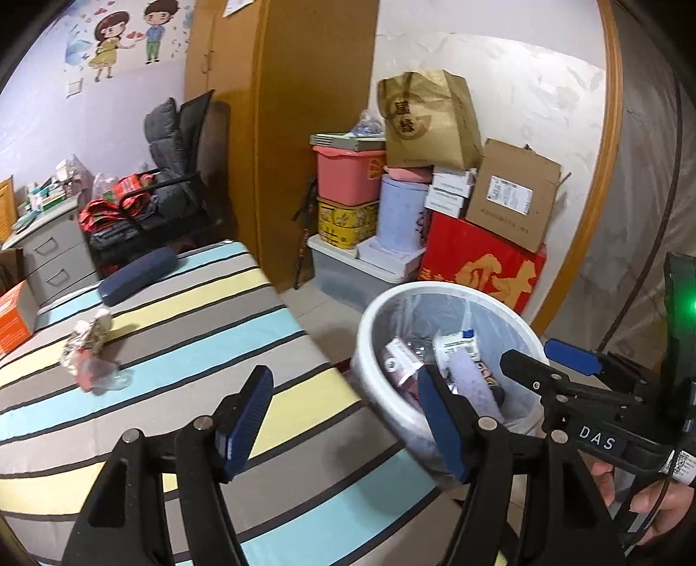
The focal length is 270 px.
In terms of distance to the camera, which is greater: the surface at (437, 399) or the surface at (336, 149)?
The surface at (336, 149)

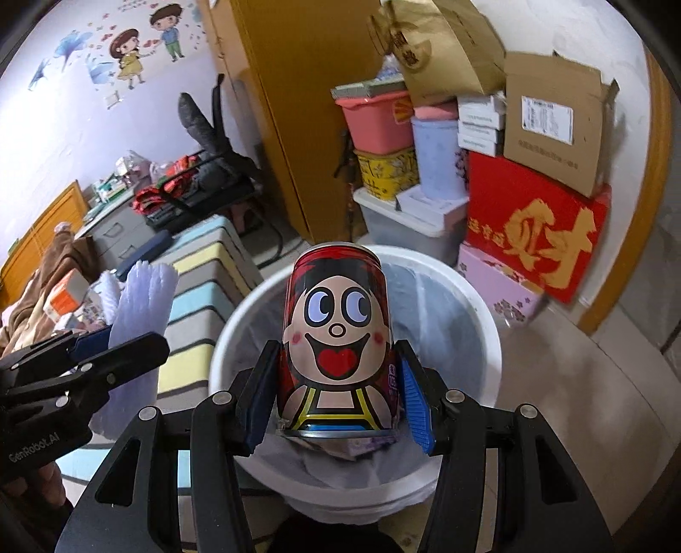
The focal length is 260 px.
In terms of distance to the camera, which is greater: the surface at (178, 176) or the surface at (453, 106)?
The surface at (178, 176)

